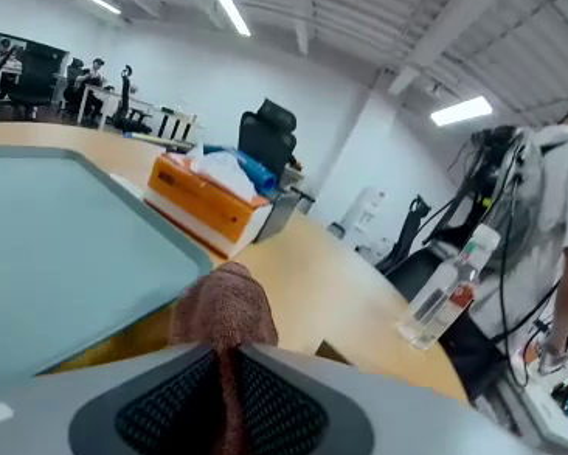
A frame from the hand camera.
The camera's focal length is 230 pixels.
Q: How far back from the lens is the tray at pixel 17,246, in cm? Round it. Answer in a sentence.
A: The distance from the camera to the tray at pixel 17,246 is 11 centimeters.
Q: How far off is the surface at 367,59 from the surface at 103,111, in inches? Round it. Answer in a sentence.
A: In the real scene, the surface at 103,111 and the surface at 367,59 are separated by 179 inches, point to point.
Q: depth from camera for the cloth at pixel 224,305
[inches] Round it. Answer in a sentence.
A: The distance between the lens and the cloth at pixel 224,305 is 5 inches.
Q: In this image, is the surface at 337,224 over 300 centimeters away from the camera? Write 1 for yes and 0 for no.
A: 1
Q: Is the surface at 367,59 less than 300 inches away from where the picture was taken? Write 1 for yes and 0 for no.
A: 1
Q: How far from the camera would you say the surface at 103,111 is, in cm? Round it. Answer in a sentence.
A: The camera sees the surface at 103,111 at a depth of 289 centimeters.
